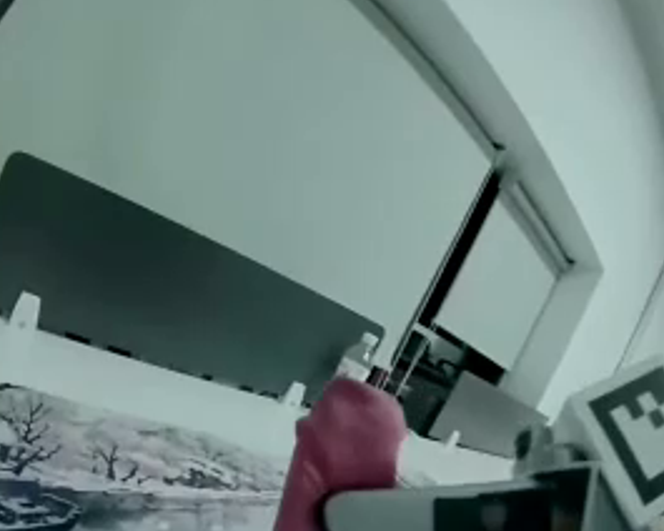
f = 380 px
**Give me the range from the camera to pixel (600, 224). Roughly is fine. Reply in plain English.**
The camera sees pixel (600, 224) at a depth of 151 centimeters.

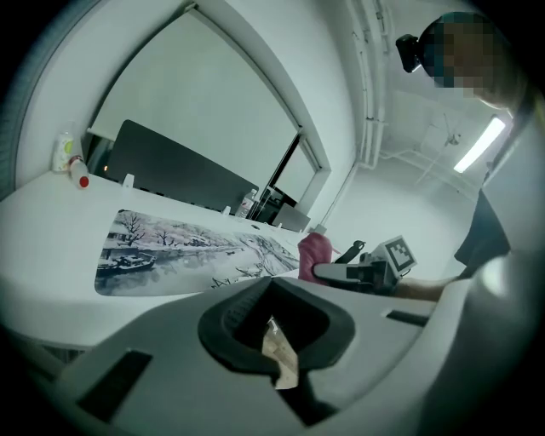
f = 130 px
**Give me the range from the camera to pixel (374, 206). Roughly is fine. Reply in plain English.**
The camera sees pixel (374, 206) at a depth of 234 centimeters.

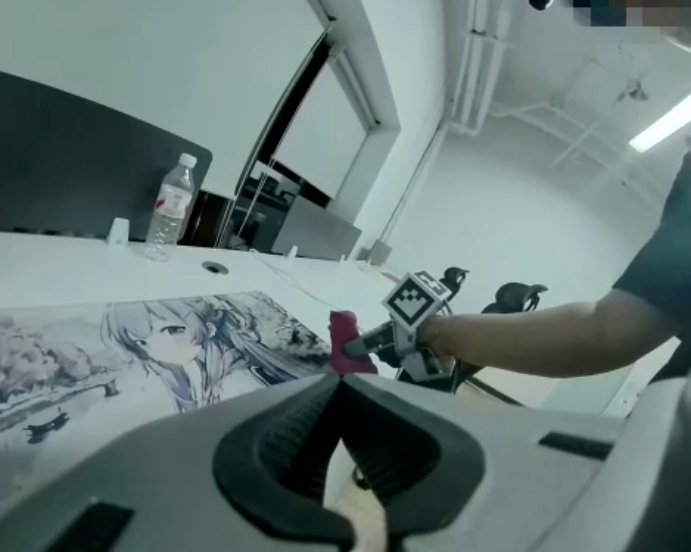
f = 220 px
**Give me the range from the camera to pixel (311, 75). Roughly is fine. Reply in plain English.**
The camera sees pixel (311, 75) at a depth of 78 centimeters.

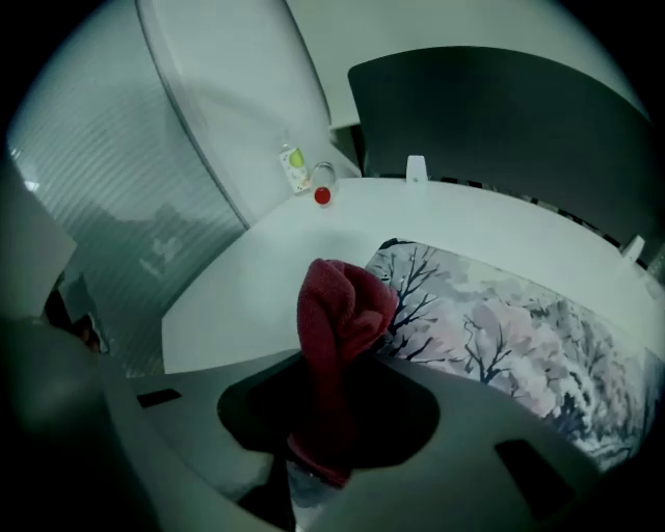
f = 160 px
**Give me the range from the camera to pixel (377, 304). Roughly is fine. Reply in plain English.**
The camera sees pixel (377, 304) at a depth of 10 centimeters.

